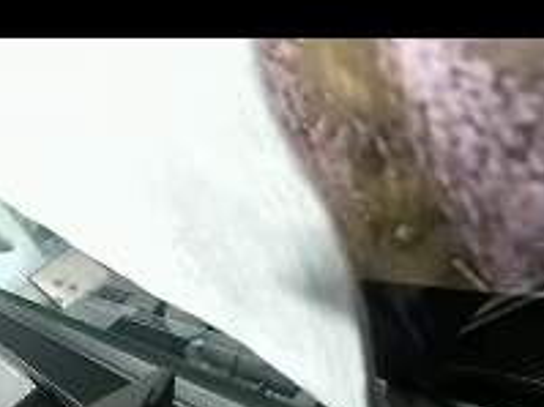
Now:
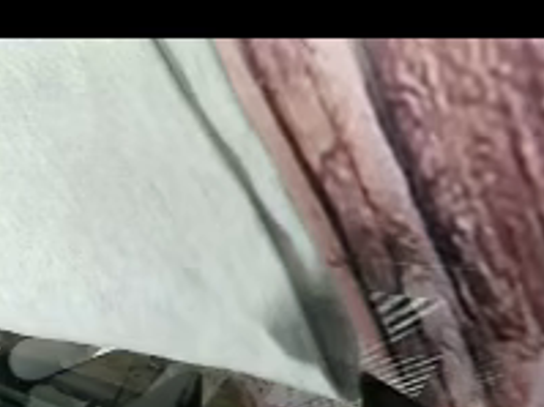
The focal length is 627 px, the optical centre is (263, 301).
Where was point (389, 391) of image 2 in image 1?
on the gripper
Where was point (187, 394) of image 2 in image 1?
on the gripper
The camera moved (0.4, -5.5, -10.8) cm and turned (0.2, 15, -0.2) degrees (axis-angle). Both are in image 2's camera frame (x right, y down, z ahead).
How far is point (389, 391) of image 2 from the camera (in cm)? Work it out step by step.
Same point in image 1: it moves with the camera, so can't triangulate
Depth ≈ 17.6 cm
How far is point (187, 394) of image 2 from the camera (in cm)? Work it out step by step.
Same point in image 1: it moves with the camera, so can't triangulate
Depth ≈ 17.5 cm
